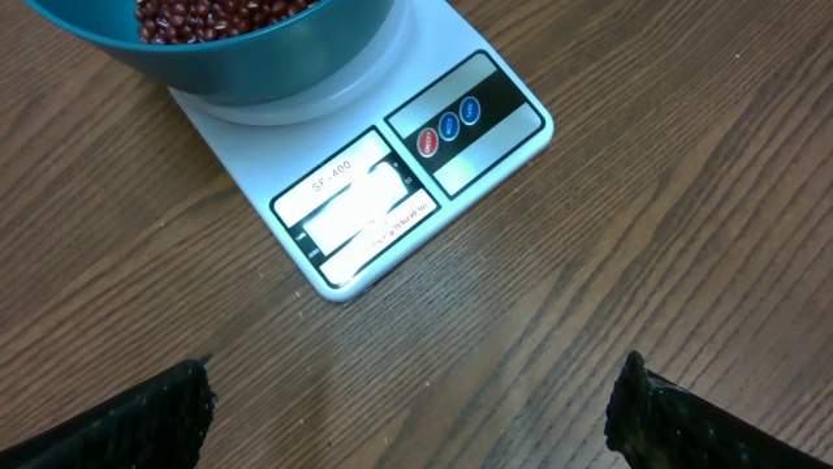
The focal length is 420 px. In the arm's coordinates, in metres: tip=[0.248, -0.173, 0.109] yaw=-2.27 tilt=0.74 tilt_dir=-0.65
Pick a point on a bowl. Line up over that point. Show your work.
Bowl: pixel (255, 67)
Spot straight below the gripper: (424, 371)
Offset right in the image ≈ -0.063 m
Offset up in the image ≈ 0.110 m
Image right, in the arm's axes = (cos(yaw), sin(yaw)) = (cos(-2.27), sin(-2.27)) = (-0.644, -0.765)
Image up, in the arm's axes = (-sin(yaw), cos(yaw)) = (0.765, -0.644)
Move = offset right * image right + offset up * image up = -0.063 * (-0.644, -0.765) + 0.110 * (0.765, -0.644) = (0.125, -0.023) m
New position = tip + move = (0.248, -0.173) + (0.125, -0.023) = (0.373, -0.196) m
Length of the move = sqrt(0.125^2 + (-0.023)^2) = 0.127 m
Already lined up (within 0.02 m)? 0.127 >= 0.02, so no
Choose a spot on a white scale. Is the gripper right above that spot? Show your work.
White scale: pixel (362, 160)
Spot straight below the gripper: (424, 371)
Offset right in the image ≈ -0.032 m
Offset up in the image ≈ 0.101 m
Image right, in the arm's axes = (cos(yaw), sin(yaw)) = (cos(-2.27), sin(-2.27)) = (-0.644, -0.765)
Image up, in the arm's axes = (-sin(yaw), cos(yaw)) = (0.765, -0.644)
Move = offset right * image right + offset up * image up = -0.032 * (-0.644, -0.765) + 0.101 * (0.765, -0.644) = (0.098, -0.041) m
New position = tip + move = (0.248, -0.173) + (0.098, -0.041) = (0.346, -0.214) m
Length of the move = sqrt(0.098^2 + (-0.041)^2) = 0.106 m
Lined up (within 0.02 m)? 0.106 >= 0.02, so no
